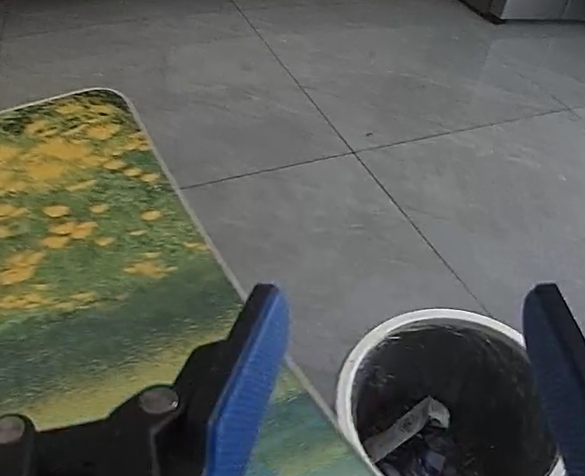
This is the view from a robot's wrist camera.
From the viewpoint of this photo, the spot at pixel (355, 191) is 111.0 centimetres away.
The z-distance from the camera to the flowered table near (64, 248) is 33.4 centimetres.
The depth at the white-rimmed trash bin near (358, 384) is 54.0 centimetres.
